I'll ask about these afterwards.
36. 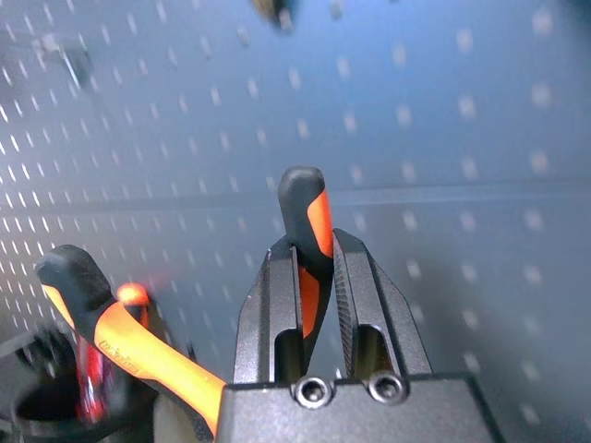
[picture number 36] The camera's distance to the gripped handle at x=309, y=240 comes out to 110 millimetres.
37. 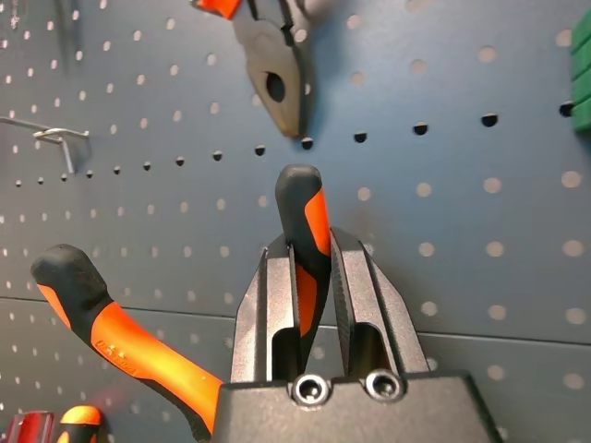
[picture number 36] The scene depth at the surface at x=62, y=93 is 273 millimetres.
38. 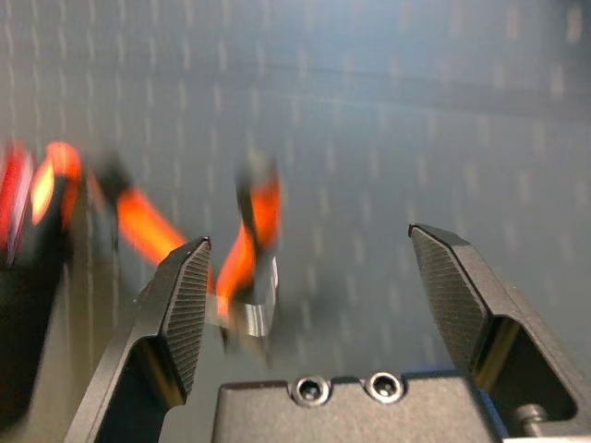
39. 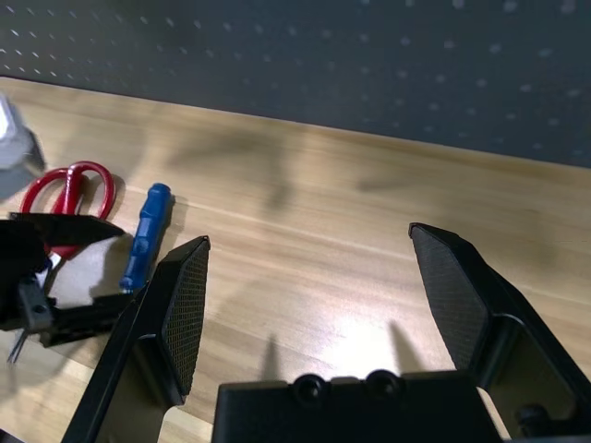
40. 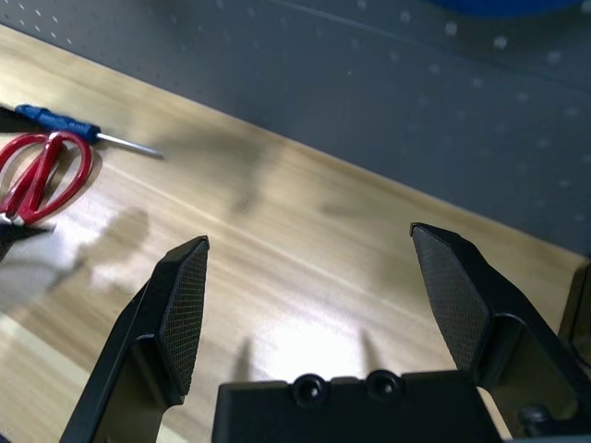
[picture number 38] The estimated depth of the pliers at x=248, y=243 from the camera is 212 millimetres.
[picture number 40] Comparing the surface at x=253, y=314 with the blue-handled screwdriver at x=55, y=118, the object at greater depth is the blue-handled screwdriver at x=55, y=118.
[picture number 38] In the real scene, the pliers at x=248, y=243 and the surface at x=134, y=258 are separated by 84 millimetres, point to point.
